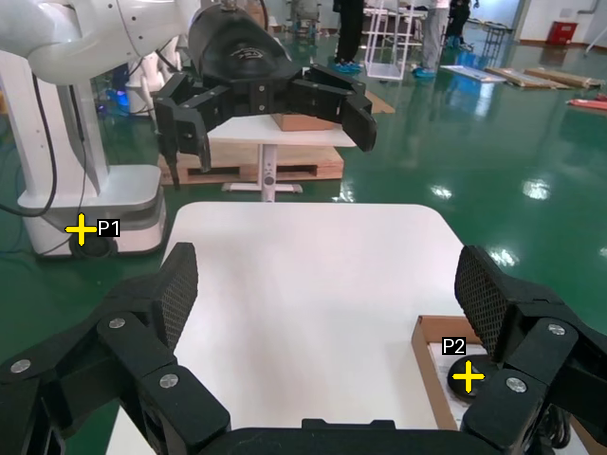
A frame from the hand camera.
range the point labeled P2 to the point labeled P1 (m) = 1.624
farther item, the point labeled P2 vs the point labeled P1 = point labeled P1
